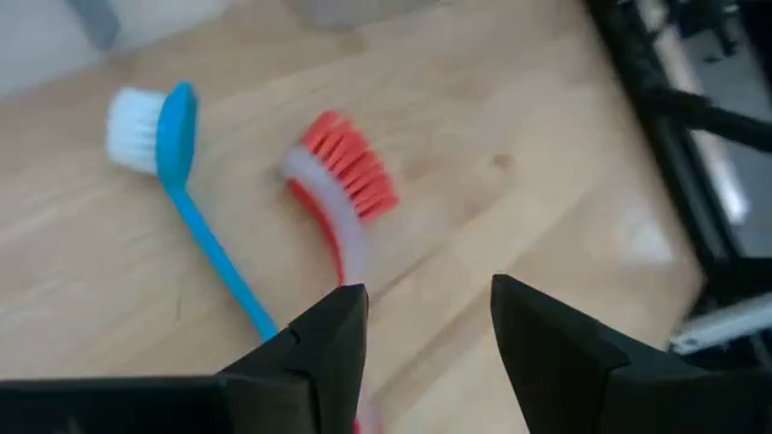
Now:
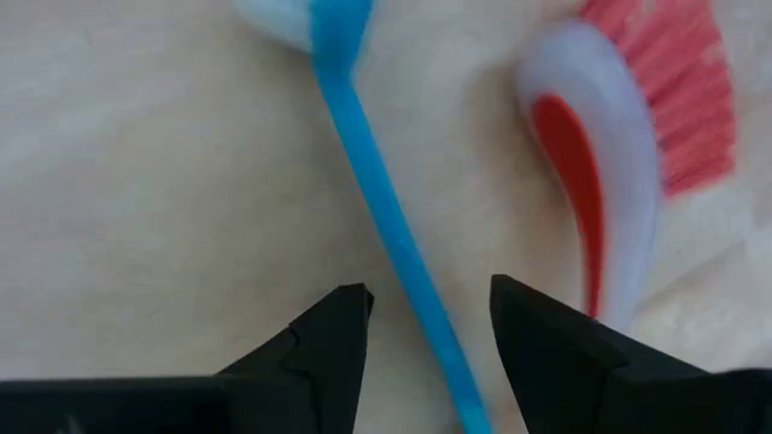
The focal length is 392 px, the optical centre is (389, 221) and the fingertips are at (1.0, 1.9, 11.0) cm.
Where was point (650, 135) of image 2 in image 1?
[343, 193]
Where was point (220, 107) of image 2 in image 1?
[104, 212]
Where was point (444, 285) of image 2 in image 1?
[260, 289]
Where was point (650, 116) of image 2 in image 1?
[341, 184]
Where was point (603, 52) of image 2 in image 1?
[310, 158]
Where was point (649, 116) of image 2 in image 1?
[340, 184]
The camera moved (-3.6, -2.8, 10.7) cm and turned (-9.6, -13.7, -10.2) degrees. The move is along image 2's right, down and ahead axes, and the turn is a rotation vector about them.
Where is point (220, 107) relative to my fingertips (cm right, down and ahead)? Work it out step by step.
In image 1: (104, 212)
Lens distortion: small, but the shift is too small to rely on once the turn is undone
Estimated depth: about 9.7 cm
Right of the camera = (x - centre x) * depth / focal length = (220 - 389) * 9.7 / 392 = -4.2 cm
Down from the camera = (y - centre y) * depth / focal length = (107 - 221) * 9.7 / 392 = -2.8 cm
Offset = (right, down, depth) - fingertips = (-4.2, -2.8, 9.7) - (1.0, 1.9, 11.0) = (-5.2, -4.7, -1.3) cm
Would closing now pinch that exact spot? no
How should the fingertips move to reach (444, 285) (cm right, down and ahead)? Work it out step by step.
In image 1: (260, 289)
Lens distortion: small
Without the rotation = (260, 289) rotated by (9.6, 13.7, 10.2) degrees = (355, 207)
Parallax in x = 355 - 444 = -89 px
Pixels from centre = 355 - 389 = -34 px
Depth = (focal length * move right - pixels from centre * move ahead) / parallax = (392 * (-3.6) - (-34) * 10.7) / (-89) = (-1411.2 - (-363.8)) / (-89) = -1047.4 / (-89) = 11.8 cm
Right of the camera = (x - centre x) * depth / focal length = (444 - 389) * 11.8 / 392 = 1.7 cm
Down from the camera = (y - centre y) * depth / focal length = (285 - 221) * 11.8 / 392 = 1.9 cm
Offset = (right, down, depth) - fingertips = (1.7, 1.9, 11.8) - (1.0, 1.9, 11.0) = (0.7, 0.0, 0.8) cm
Would closing now pinch that exact spot? maybe
